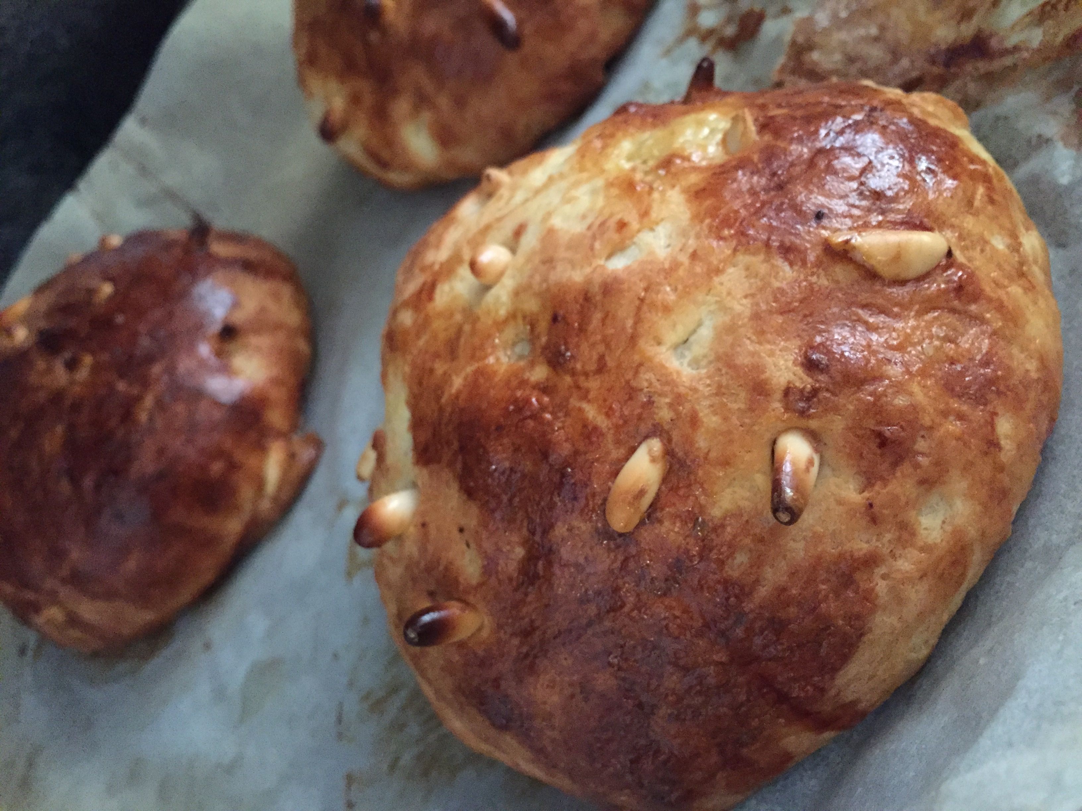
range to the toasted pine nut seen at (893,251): 14 cm
